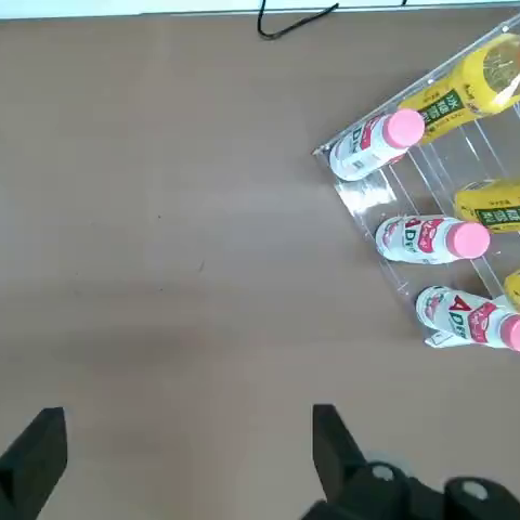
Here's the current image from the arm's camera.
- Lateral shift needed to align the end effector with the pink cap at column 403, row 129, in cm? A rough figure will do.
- About 20 centimeters to the right, I think.
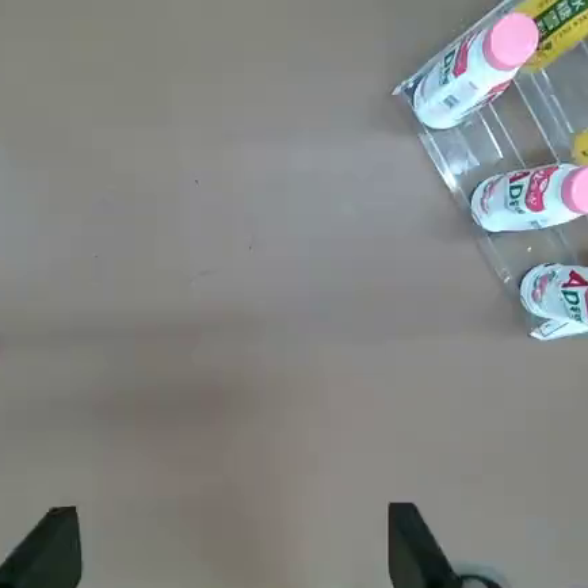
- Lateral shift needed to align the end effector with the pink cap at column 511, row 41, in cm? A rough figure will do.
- About 20 centimeters to the right, I think.
